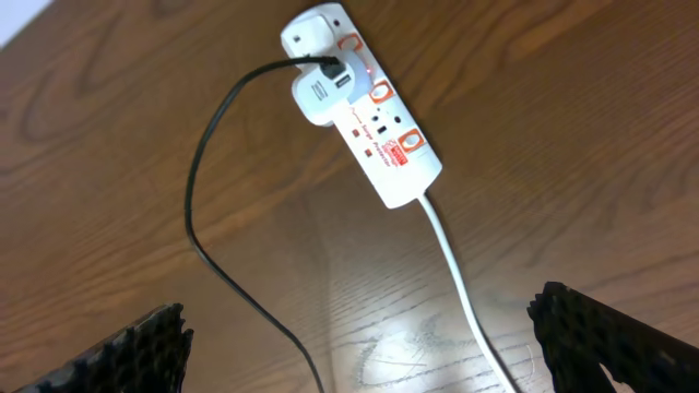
straight-line distance the spot at x=308, y=214 to the spot at x=284, y=135 (cm): 8.7
lens-to-spot at x=549, y=254 distance (cm): 33.8
distance the spot at x=163, y=350 to the spot at x=549, y=254 (cm): 35.0
depth difference (the spot at x=365, y=153 farther than the spot at x=163, y=350) (cm): 25.5
the spot at x=667, y=248 range from camera (cm): 31.8
